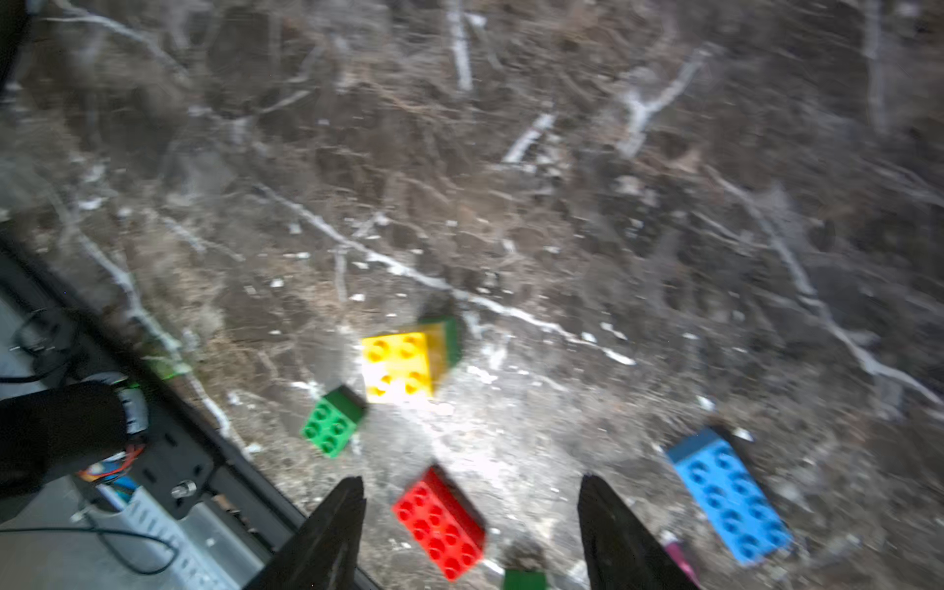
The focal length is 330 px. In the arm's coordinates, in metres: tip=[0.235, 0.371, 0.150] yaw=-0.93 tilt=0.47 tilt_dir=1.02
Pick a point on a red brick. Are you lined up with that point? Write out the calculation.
Red brick: at (439, 520)
Going straight down, the gripper lands at: (505, 375)
Offset right in the image ~ -0.043 m
Offset up in the image ~ -0.094 m
Image right, in the arm's axes = (cos(yaw), sin(yaw)) = (cos(-0.93), sin(-0.93)) = (0.598, -0.802)
Image up, in the arm's axes = (-sin(yaw), cos(yaw)) = (0.802, 0.598)
Move = offset right * image right + offset up * image up = -0.043 * (0.598, -0.802) + (-0.094) * (0.802, 0.598) = (-0.101, -0.022) m
New position = tip + move = (0.235, 0.371) + (-0.101, -0.022) = (0.134, 0.349) m
Length of the move = sqrt((-0.101)**2 + (-0.022)**2) = 0.103 m
Lined up (within 0.02 m)? 0.103 >= 0.02, so no
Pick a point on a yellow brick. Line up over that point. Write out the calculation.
Yellow brick: at (398, 366)
Going straight down, the gripper lands at: (505, 375)
Offset right in the image ~ -0.056 m
Offset up in the image ~ 0.014 m
Image right, in the arm's axes = (cos(yaw), sin(yaw)) = (cos(-0.93), sin(-0.93)) = (0.598, -0.802)
Image up, in the arm's axes = (-sin(yaw), cos(yaw)) = (0.802, 0.598)
Move = offset right * image right + offset up * image up = -0.056 * (0.598, -0.802) + 0.014 * (0.802, 0.598) = (-0.022, 0.053) m
New position = tip + move = (0.235, 0.371) + (-0.022, 0.053) = (0.213, 0.424) m
Length of the move = sqrt((-0.022)**2 + 0.053**2) = 0.057 m
Lined up before moving (within 0.02 m)? 0.057 >= 0.02, so no
